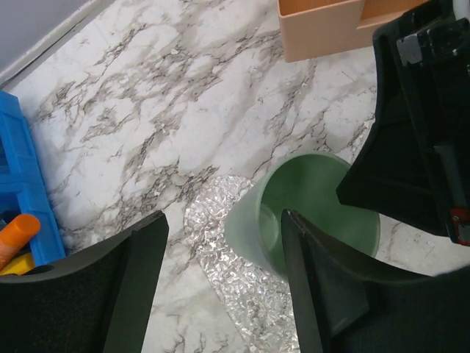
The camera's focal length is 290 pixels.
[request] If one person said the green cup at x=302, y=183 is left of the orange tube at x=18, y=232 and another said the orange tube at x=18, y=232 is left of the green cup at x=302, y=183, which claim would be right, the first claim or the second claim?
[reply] the second claim
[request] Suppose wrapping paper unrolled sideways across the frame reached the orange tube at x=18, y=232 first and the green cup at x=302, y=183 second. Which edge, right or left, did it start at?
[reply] left
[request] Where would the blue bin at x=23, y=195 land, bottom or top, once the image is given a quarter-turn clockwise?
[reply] top
